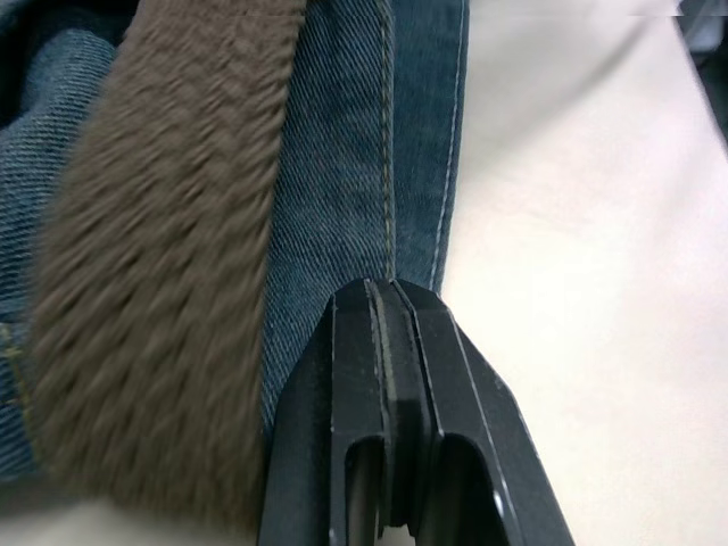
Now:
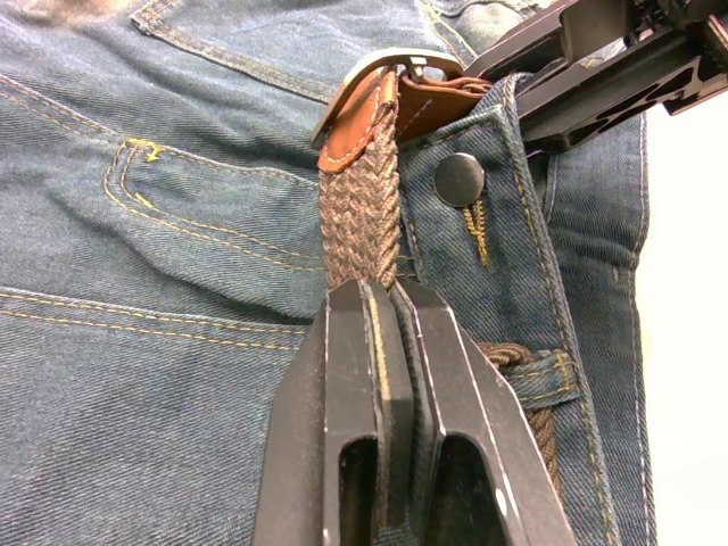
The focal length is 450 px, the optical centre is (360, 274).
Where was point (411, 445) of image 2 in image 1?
on the gripper
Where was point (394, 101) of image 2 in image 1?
out of view
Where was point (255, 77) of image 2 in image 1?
out of view
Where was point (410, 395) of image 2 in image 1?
on the gripper
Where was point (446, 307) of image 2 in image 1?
on the gripper
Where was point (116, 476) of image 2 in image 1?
out of view
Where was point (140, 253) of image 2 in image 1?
out of view
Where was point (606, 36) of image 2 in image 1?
out of view
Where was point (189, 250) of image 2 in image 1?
out of view
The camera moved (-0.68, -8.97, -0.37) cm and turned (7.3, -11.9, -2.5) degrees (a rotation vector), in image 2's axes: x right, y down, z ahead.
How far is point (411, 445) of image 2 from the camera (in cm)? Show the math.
In image 1: it moves with the camera, so can't triangulate
Depth ≈ 6.4 cm
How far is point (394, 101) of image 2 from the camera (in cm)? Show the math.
In image 1: out of view, so can't triangulate
Depth ≈ 11.0 cm
